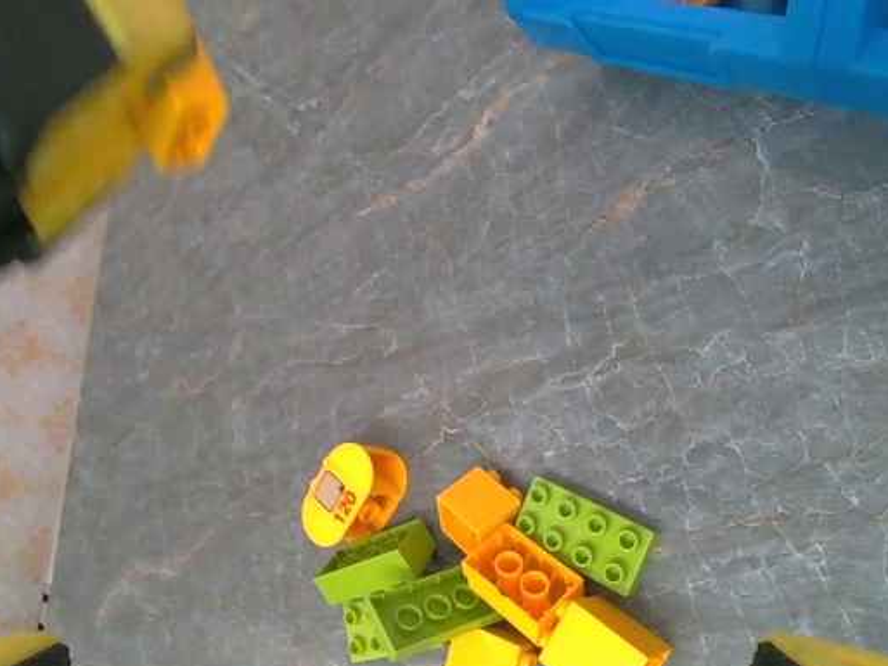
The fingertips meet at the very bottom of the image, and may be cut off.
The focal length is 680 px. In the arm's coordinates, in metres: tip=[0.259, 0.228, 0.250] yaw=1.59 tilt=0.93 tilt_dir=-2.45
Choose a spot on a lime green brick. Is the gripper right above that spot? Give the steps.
Lime green brick: pixel (419, 614)
Spot straight below the gripper: (782, 596)
Error right in the picture: about -0.149 m
Error up in the picture: about -0.010 m
Picture right, in the arm's axes = (cos(yaw), sin(yaw)) = (cos(1.59), sin(1.59)) = (-0.019, 1.000)
Picture up, in the arm's axes = (-sin(yaw), cos(yaw)) = (-1.000, -0.019)
Move = error right * picture right + error up * picture up = -0.149 * (-0.019, 1.000) + (-0.010) * (-1.000, -0.019) = (0.013, -0.149) m
New position = tip + move = (0.259, 0.228) + (0.013, -0.149) = (0.272, 0.079) m
Distance to move = sqrt(0.013^2 + (-0.149)^2) = 0.150 m
Lined up (within 0.02 m)? 0.150 >= 0.02, so no
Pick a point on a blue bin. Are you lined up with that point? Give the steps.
Blue bin: pixel (869, 56)
Spot straight below the gripper: (782, 596)
Error right in the picture: about 0.058 m
Error up in the picture: about 0.180 m
Picture right, in the arm's axes = (cos(yaw), sin(yaw)) = (cos(1.59), sin(1.59)) = (-0.019, 1.000)
Picture up, in the arm's axes = (-sin(yaw), cos(yaw)) = (-1.000, -0.019)
Move = error right * picture right + error up * picture up = 0.058 * (-0.019, 1.000) + 0.180 * (-1.000, -0.019) = (-0.181, 0.055) m
New position = tip + move = (0.259, 0.228) + (-0.181, 0.055) = (0.078, 0.283) m
Distance to move = sqrt((-0.181)^2 + 0.055^2) = 0.189 m
Lined up (within 0.02 m)? 0.189 >= 0.02, so no
